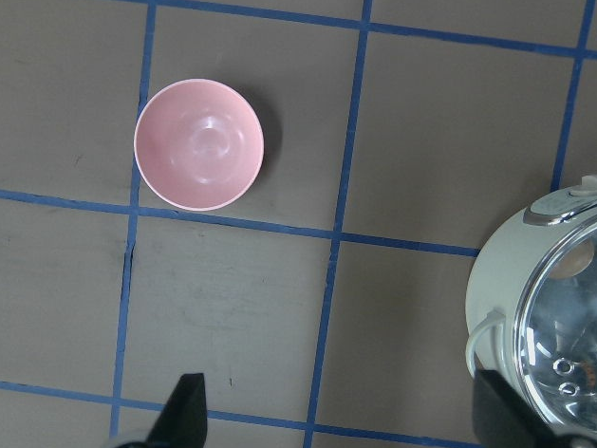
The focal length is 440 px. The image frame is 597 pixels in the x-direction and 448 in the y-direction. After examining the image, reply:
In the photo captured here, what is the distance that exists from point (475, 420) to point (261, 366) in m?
0.419

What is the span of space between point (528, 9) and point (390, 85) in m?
0.174

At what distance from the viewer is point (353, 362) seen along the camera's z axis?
53.1 cm

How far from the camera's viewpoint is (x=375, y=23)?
0.491 m

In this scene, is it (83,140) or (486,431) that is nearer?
(486,431)

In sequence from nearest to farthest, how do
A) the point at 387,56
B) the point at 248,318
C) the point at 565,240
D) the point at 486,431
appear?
the point at 486,431 < the point at 565,240 < the point at 387,56 < the point at 248,318

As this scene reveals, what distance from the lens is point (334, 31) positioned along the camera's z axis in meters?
0.493

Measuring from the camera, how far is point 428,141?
50.2cm

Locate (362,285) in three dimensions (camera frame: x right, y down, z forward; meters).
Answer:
(0.076, 0.073, 0.521)

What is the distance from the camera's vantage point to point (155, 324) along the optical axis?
1.752 feet

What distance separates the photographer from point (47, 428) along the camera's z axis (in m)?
0.552

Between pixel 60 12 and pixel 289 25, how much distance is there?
0.859 ft

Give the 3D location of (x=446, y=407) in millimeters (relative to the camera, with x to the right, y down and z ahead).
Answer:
(180, 224, 533)

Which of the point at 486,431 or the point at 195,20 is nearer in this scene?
the point at 486,431

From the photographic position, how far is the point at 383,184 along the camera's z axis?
20.03 inches

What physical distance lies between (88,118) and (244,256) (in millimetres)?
242

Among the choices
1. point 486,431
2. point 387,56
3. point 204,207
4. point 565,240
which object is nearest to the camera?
point 486,431

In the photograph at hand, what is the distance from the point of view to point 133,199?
1.704 ft

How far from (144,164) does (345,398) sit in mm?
359

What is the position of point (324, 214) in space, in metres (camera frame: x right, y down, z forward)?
(0.030, -0.012, 0.514)

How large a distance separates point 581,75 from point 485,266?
245mm

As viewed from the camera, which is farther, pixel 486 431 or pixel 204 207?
pixel 204 207

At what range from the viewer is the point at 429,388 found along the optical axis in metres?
0.531
